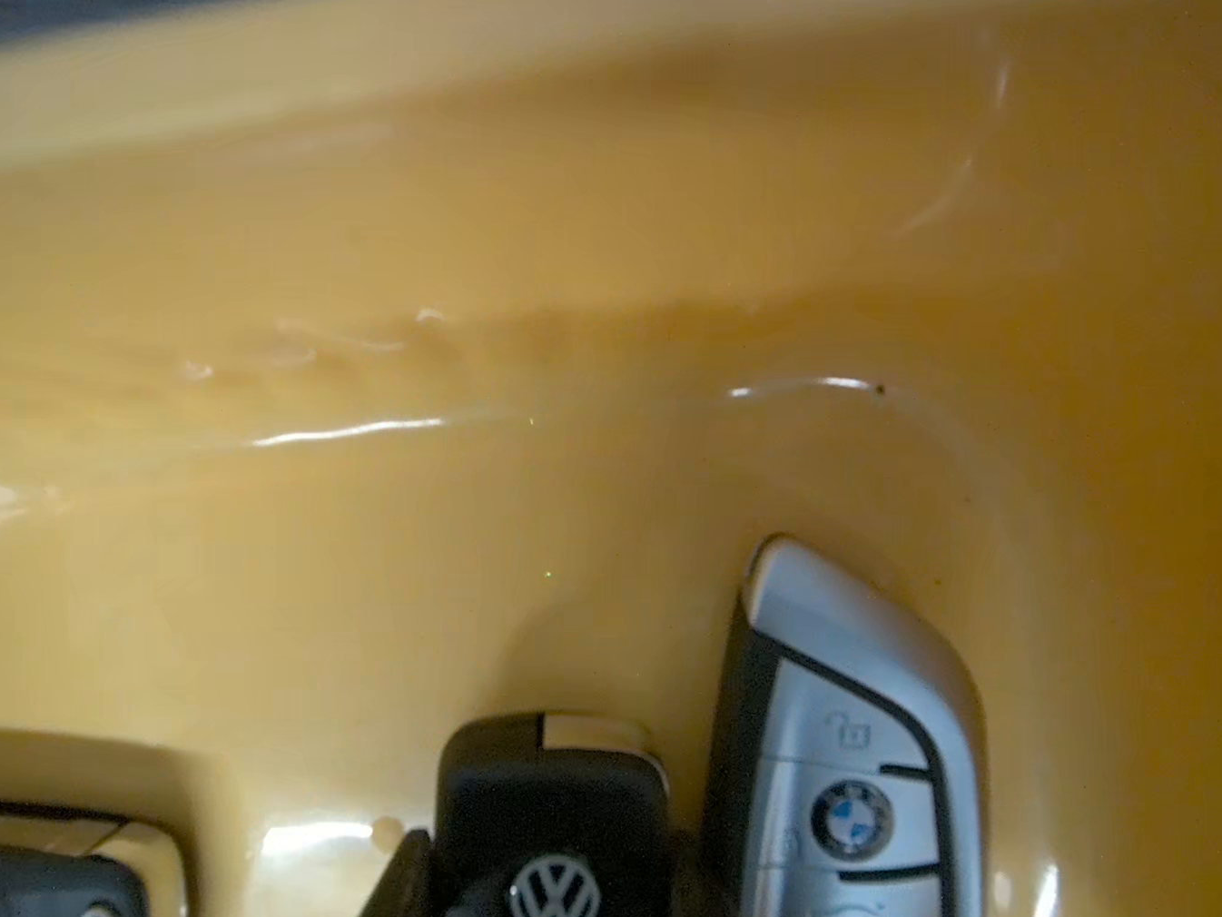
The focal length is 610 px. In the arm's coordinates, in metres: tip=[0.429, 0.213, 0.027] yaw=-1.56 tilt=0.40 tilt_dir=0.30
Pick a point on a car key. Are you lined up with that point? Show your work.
Car key: pixel (556, 793)
Where the gripper would land: (570, 859)
Offset right in the picture ≈ 0.000 m
Offset up in the picture ≈ 0.019 m
Picture right, in the arm's axes = (cos(yaw), sin(yaw)) = (cos(-1.56), sin(-1.56)) = (0.011, -1.000)
Picture up, in the arm's axes = (-sin(yaw), cos(yaw)) = (1.000, 0.011)
Move = offset right × picture right + offset up × picture up = 0.000 × (0.011, -1.000) + 0.019 × (1.000, 0.011) = (0.019, 0.000) m
Target = tip + move = (0.429, 0.213) + (0.019, 0.000) = (0.448, 0.213) m
Length of the move = √(0.019² + 0.000²) = 0.019 m
Lined up (within 0.02 m)? 0.019 < 0.02, so yes
